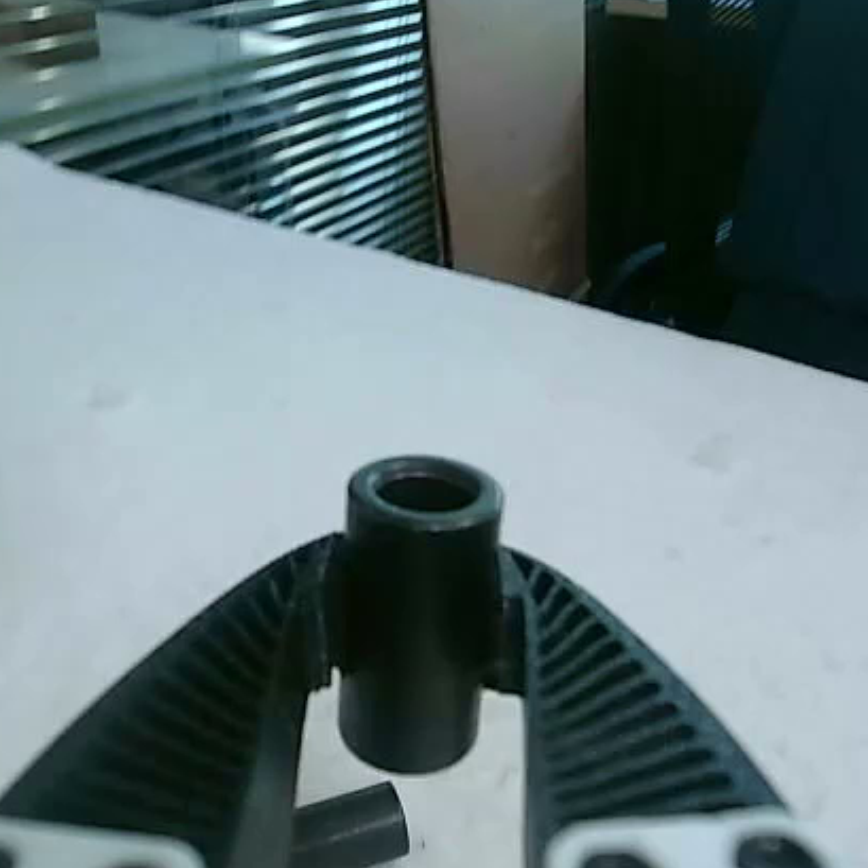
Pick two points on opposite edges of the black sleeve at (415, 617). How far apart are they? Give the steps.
Physical size ≈ 4.2 cm
Endpoints: (413, 457), (418, 773)
Apparent size = √((418 - 413)² + (773 - 457)²) = 316 px
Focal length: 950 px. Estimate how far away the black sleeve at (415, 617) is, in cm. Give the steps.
Distance from the camera = focal length × physical size / apparent size = 950 × 4.2 / 316 = 12.6 cm
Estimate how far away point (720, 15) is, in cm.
52.4
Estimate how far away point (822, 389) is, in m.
0.438
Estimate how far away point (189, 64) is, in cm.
90.5
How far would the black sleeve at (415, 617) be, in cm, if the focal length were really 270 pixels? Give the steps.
Distance from the camera = focal length × physical size / apparent size = 270 × 4.2 / 316 = 3.6 cm
